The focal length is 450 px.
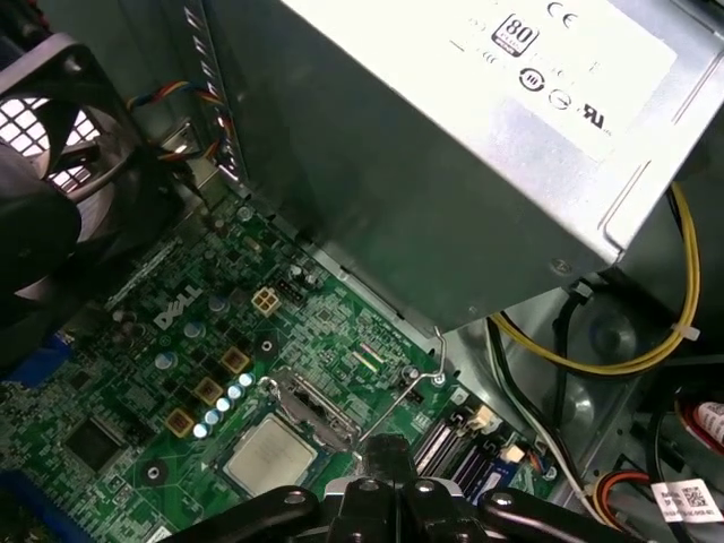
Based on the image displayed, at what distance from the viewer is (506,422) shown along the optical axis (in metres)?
0.213

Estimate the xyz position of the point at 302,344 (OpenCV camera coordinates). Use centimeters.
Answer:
(-3.0, 3.4, 22.5)

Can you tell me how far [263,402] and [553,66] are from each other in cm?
18.0

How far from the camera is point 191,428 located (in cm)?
20.4

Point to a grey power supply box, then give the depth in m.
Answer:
[475,148], 0.102 m

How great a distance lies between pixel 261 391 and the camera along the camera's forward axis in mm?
216

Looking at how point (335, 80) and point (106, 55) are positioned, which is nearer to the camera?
point (335, 80)

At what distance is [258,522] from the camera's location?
3.53 inches

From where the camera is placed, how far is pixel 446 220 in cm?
13.3

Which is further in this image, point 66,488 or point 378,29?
point 66,488

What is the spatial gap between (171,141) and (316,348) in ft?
0.391

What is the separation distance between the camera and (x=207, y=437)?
0.208 meters

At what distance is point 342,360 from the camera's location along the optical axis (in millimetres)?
226

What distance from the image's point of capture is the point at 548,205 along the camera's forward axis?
0.100 meters

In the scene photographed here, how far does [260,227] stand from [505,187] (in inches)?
6.37

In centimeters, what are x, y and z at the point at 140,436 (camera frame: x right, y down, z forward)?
(-10.2, 7.3, 20.3)

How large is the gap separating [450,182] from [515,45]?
37 mm

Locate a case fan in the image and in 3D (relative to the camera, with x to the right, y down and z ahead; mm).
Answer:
(50, 132), at (-80, -37, 114)

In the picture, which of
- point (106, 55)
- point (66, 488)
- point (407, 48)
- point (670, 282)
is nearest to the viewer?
point (407, 48)
